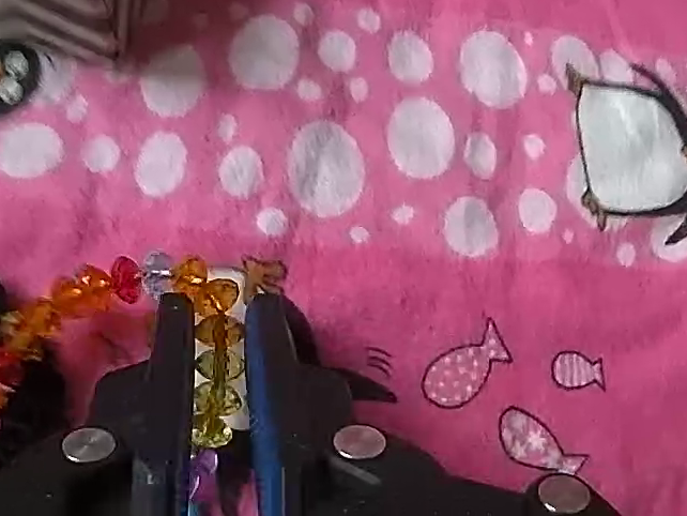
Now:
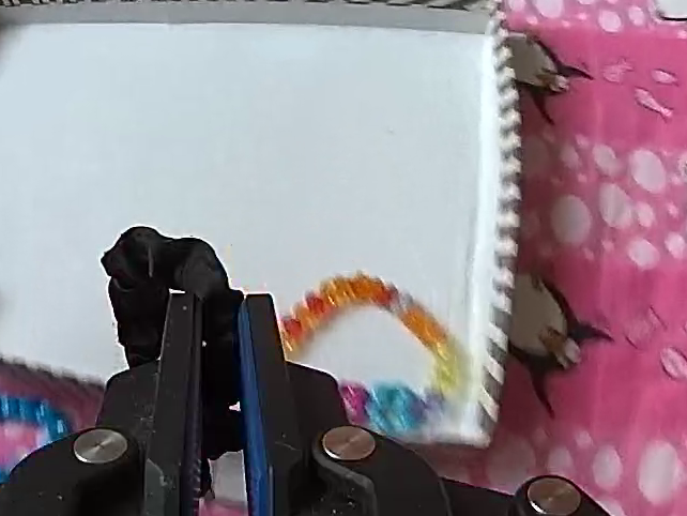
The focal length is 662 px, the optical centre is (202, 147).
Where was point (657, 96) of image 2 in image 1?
out of view
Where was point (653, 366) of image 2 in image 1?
out of view
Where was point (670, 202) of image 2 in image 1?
out of view
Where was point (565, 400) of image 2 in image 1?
out of view
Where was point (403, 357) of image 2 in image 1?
out of view
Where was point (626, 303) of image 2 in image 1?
out of view
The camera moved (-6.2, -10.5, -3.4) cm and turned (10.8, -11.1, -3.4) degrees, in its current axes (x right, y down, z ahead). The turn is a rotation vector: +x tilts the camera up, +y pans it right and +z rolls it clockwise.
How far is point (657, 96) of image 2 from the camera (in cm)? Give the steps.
Match in image 1: out of view, so can't triangulate
Depth by eye: about 27.5 cm
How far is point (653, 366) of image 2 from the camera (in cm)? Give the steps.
Match in image 1: out of view, so can't triangulate
Depth by eye: about 20.3 cm
